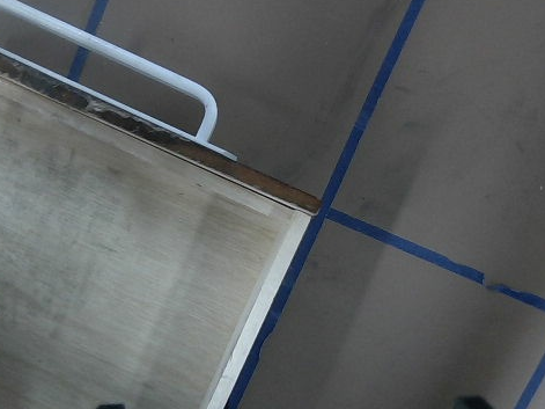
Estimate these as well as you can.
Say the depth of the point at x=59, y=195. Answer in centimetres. Roughly 35.4 centimetres
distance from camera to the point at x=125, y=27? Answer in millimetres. Roughly 451 millimetres
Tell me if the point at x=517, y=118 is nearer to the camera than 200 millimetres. No
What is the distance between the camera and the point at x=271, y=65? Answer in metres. Roughly 0.454 metres
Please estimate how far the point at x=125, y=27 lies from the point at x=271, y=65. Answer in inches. Roughly 5.0 inches
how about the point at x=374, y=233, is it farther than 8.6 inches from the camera Yes
